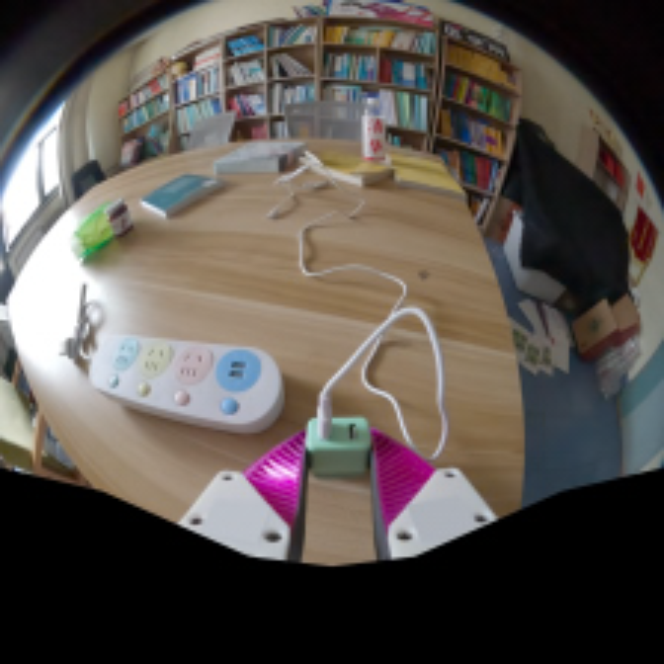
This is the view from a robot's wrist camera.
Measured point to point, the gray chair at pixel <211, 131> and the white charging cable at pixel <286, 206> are 80 in apart.
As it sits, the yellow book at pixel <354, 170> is 1 in tall.
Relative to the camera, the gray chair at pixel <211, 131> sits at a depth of 59 in.
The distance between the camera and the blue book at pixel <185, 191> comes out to 19 in.
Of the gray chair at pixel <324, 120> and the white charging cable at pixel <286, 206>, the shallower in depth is the white charging cable.
